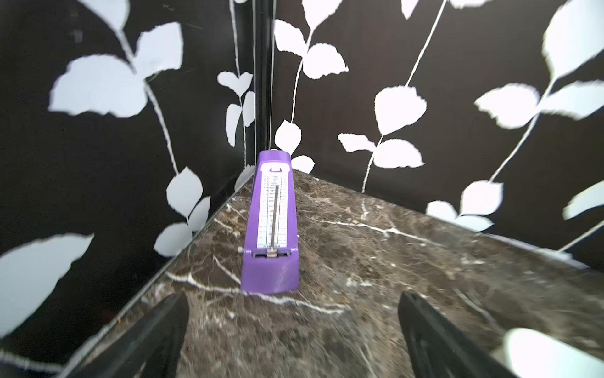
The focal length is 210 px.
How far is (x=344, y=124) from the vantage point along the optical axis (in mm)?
498

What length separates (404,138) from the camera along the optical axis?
18.38 inches

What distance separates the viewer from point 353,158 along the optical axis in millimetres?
532

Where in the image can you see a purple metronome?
(272, 229)

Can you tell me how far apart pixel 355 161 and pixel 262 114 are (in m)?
0.260

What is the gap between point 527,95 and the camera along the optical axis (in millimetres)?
361

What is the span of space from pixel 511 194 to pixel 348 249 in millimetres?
373

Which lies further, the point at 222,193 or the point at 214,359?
the point at 222,193

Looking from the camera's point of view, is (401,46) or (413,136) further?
(413,136)

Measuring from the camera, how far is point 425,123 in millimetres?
439

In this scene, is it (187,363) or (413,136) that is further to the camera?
(413,136)

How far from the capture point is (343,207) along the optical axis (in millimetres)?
492

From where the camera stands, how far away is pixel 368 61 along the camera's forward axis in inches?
16.36

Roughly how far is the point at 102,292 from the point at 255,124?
0.418 metres

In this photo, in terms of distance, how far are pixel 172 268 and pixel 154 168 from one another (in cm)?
15.0

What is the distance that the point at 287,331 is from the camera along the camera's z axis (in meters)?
0.293

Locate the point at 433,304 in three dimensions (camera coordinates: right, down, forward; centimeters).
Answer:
(22.4, 18.4, 34.4)

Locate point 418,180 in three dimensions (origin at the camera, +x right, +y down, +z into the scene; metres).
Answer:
(0.290, -0.006, 0.504)
